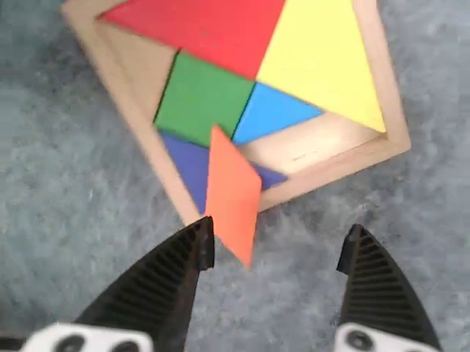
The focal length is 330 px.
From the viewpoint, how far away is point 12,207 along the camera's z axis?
0.545ft

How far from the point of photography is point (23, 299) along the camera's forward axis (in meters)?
0.18

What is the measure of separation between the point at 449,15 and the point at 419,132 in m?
0.06

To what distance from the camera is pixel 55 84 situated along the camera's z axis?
0.490 ft

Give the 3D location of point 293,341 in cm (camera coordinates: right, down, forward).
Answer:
(3.2, 10.4, 21.0)

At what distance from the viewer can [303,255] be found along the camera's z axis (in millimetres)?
191

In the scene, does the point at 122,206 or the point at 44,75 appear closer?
the point at 44,75

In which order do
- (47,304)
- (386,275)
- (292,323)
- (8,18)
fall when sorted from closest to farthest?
(386,275)
(8,18)
(47,304)
(292,323)

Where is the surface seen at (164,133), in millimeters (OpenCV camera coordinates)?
(-36, -20, 153)

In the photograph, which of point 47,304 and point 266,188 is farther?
point 47,304

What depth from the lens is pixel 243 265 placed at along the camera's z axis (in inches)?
7.47

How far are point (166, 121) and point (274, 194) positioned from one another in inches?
2.49

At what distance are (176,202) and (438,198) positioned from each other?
14.3 centimetres

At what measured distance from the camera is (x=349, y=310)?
0.08 m

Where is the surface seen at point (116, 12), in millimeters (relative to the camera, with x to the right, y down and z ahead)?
(-51, -66, 134)

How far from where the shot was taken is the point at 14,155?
15.8 centimetres

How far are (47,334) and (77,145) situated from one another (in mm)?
109

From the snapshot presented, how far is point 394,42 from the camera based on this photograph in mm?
156

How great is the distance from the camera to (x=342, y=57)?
14.7cm

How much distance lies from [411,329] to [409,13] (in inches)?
5.47

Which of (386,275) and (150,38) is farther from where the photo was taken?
(150,38)

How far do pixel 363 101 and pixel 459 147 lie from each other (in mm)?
66

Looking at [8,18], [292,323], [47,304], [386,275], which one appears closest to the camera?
[386,275]
